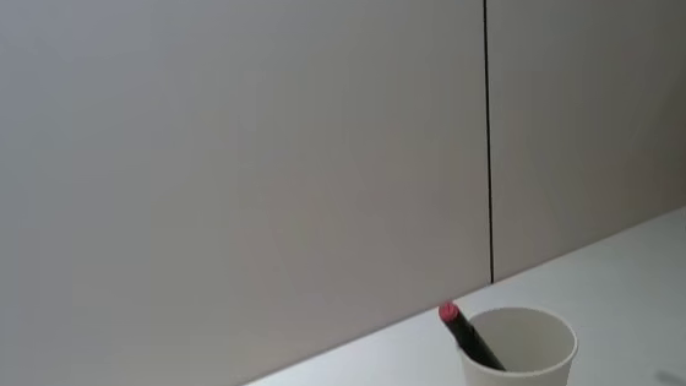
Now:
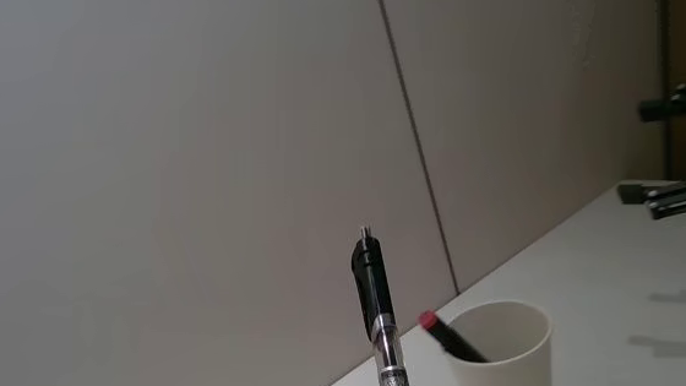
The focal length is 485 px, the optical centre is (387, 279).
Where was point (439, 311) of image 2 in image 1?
[464, 302]
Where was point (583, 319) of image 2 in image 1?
[615, 342]
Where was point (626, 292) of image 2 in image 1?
[668, 324]
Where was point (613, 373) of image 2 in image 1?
out of view
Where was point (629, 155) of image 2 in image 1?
out of view
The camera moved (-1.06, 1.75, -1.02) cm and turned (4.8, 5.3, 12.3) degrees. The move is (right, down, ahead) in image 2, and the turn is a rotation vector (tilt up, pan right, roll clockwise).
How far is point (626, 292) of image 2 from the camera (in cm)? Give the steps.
Same point in image 1: (668, 324)
Lens distortion: small
Without the rotation = (668, 324) rotated by (-4.8, -5.3, -12.3) degrees = (620, 308)
Parallax in y = 308 − 292 = 16 px
Pixels from centre = 308 − 279 = 29 px
Depth = (focal length × move down − pixels from centre × move ahead) / parallax = (485 × 1.75 − 29 × (-1.02)) / 16 = (848.75 − (-29.58)) / 16 = 878.33 / 16 = 54.9 cm
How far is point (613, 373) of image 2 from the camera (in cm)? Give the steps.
Same point in image 1: out of view, so can't triangulate
Depth ≈ 44.0 cm
